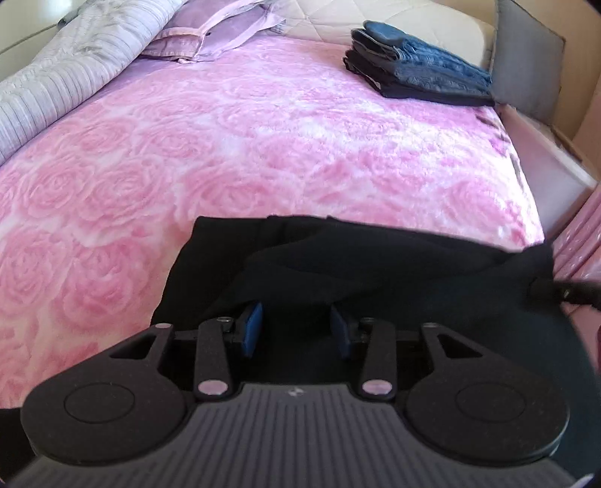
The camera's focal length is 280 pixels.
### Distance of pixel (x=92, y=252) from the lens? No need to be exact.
8 inches

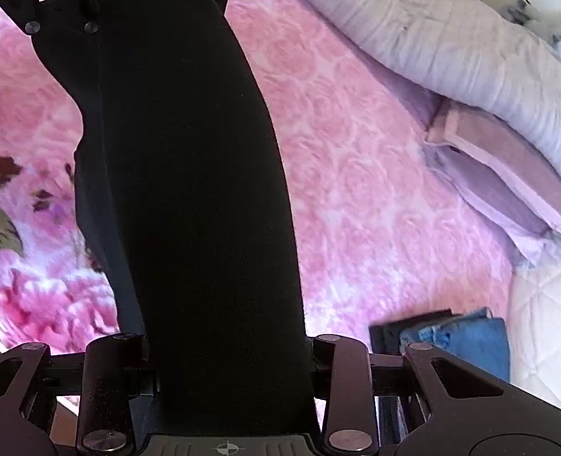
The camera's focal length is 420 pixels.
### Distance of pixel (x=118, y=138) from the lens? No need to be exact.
4 inches

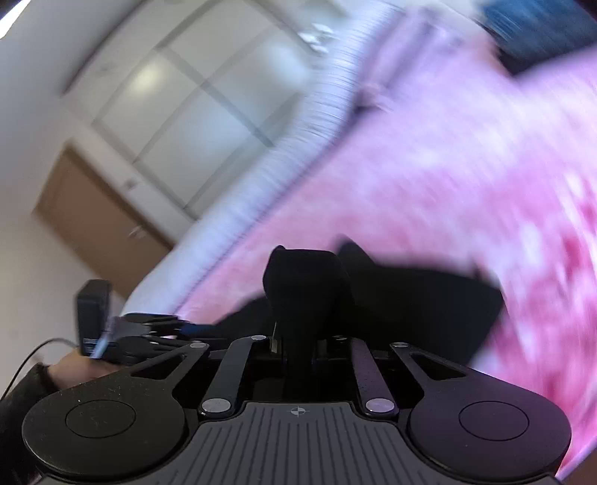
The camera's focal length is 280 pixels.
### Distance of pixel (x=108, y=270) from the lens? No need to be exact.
82 inches

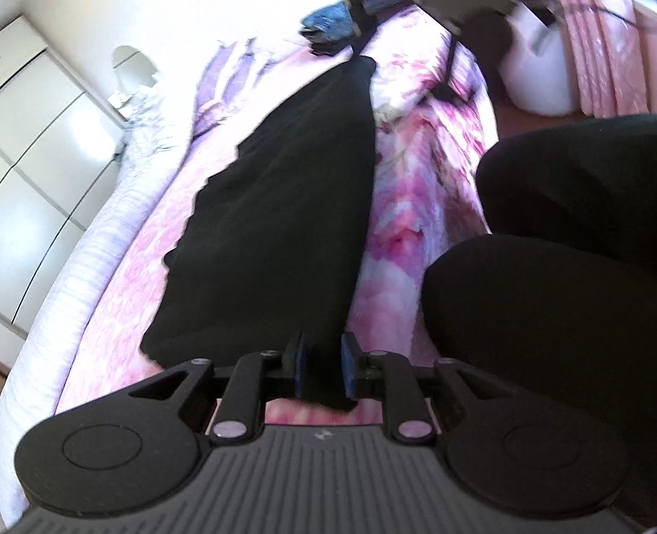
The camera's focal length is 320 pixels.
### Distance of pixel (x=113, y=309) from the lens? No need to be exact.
23 inches

